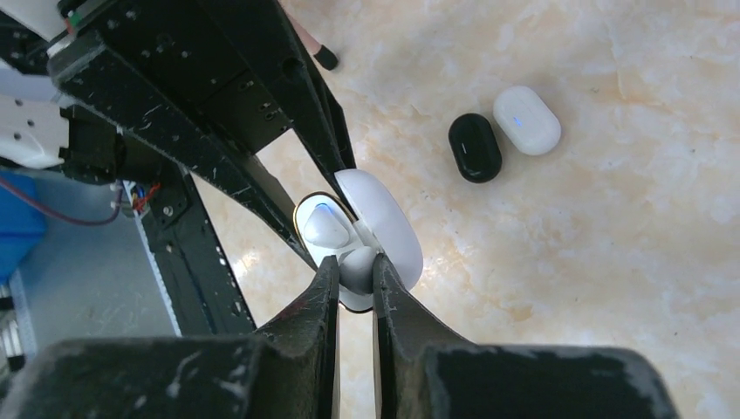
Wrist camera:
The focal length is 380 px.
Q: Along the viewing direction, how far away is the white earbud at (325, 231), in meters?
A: Roughly 0.147 m
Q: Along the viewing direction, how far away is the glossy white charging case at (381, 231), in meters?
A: Roughly 0.137 m
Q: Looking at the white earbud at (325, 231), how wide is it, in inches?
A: Roughly 0.5 in
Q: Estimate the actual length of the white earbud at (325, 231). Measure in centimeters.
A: Roughly 1.8 cm
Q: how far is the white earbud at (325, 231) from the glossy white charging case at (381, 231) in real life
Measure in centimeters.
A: Roughly 2.4 cm
